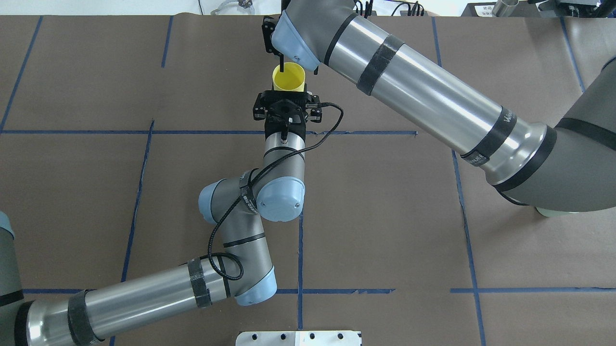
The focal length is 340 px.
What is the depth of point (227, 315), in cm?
73.8
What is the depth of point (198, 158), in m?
0.867
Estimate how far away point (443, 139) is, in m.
0.432
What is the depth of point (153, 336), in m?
0.719
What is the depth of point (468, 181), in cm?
85.4
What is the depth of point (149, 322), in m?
0.520
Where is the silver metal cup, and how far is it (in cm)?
(502, 8), 107.7 cm
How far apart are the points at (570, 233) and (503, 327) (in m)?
0.293
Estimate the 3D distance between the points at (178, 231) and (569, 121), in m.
0.766
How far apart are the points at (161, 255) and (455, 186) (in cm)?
73.3
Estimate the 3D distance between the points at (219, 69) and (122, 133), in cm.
31.5
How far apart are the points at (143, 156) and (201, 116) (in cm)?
18.1
